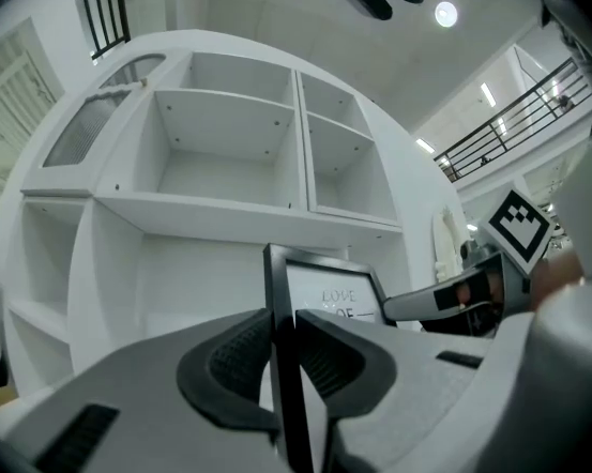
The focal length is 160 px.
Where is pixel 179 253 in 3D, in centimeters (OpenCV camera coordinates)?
(-35.2, 5.2, 42.1)

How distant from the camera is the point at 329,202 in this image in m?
0.64

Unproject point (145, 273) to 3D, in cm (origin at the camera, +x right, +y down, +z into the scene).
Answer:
(-44.7, 11.4, 36.5)

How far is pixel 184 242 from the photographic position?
1.420ft

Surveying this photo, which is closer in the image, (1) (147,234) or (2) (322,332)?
(2) (322,332)

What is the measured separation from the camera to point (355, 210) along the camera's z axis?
55.3 cm

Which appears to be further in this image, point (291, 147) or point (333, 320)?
point (291, 147)

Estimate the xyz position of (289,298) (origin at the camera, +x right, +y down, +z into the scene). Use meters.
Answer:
(-0.005, 0.048, 0.122)

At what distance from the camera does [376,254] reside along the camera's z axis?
475 mm

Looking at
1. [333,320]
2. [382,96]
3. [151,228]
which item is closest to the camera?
[333,320]

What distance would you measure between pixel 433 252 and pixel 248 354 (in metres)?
1.19

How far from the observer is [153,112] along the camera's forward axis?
27.3cm

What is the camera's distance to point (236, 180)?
1.683ft

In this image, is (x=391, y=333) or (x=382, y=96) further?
(x=382, y=96)

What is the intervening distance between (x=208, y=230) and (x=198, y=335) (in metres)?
0.34

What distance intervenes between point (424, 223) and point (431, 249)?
0.573 ft

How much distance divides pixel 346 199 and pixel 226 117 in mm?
493

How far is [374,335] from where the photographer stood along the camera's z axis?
0.07m

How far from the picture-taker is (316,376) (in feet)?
0.29

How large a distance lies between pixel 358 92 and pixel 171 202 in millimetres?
1816

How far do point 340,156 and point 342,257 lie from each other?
1.238 feet

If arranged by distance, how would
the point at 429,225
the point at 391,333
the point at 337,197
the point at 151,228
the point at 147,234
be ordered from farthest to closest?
the point at 429,225
the point at 337,197
the point at 147,234
the point at 151,228
the point at 391,333

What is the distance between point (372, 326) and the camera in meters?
0.08
